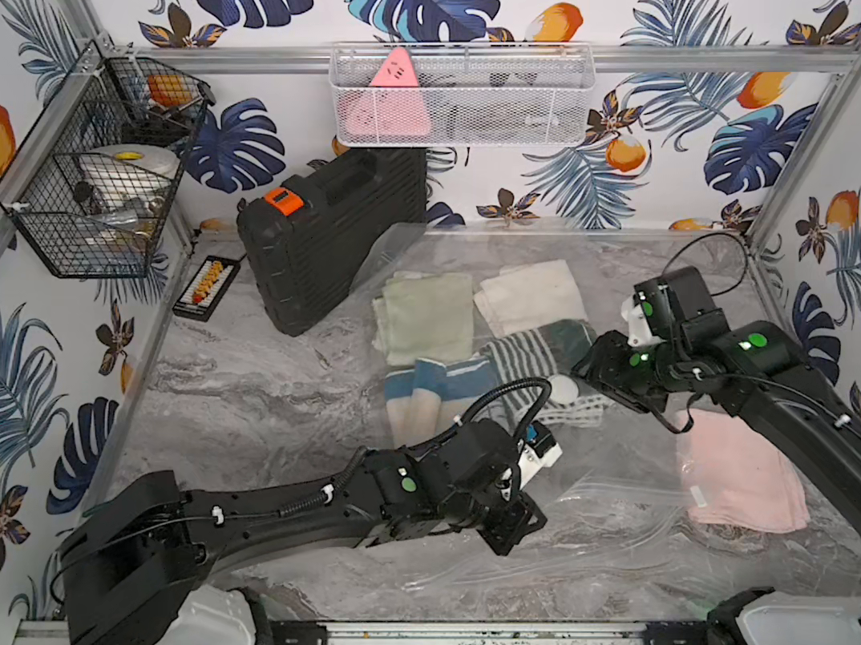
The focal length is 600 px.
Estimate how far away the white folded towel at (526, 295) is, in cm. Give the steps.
Opposite edges: (476, 305), (577, 285)
Physical size ≈ 19.3 cm
Size in the image = √((577 - 476)² + (305 - 285)²) = 103 px
Distance = focal length × physical size / size in the image = 600 × 19.3 / 103 = 112.4 cm
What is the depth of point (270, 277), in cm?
92.4
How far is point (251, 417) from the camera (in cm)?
98.0
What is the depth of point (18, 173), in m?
0.756
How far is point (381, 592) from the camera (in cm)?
81.4
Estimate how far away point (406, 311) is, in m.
1.082
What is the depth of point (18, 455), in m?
0.782
